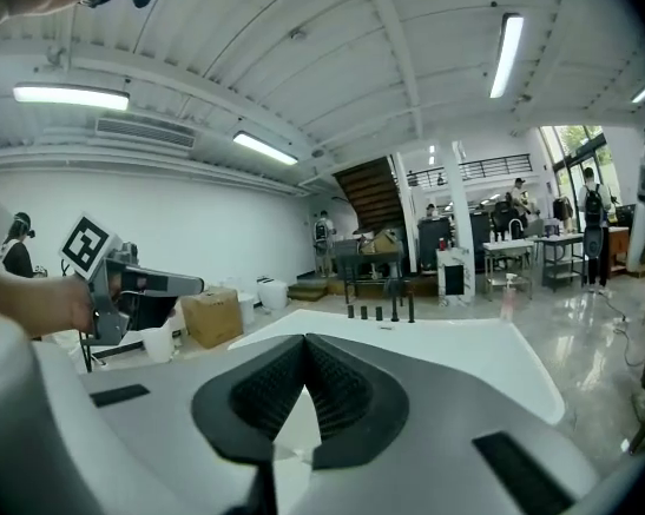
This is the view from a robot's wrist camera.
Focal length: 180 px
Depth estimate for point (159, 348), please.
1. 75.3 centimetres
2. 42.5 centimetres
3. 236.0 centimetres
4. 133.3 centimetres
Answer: 4
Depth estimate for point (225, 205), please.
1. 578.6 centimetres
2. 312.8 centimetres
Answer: 2
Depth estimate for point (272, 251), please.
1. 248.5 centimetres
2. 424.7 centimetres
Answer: 2
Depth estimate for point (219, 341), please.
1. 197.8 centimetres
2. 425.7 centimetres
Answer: 1
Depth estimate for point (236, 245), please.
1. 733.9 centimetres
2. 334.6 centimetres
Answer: 2
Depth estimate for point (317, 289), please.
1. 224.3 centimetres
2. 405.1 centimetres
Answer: 2
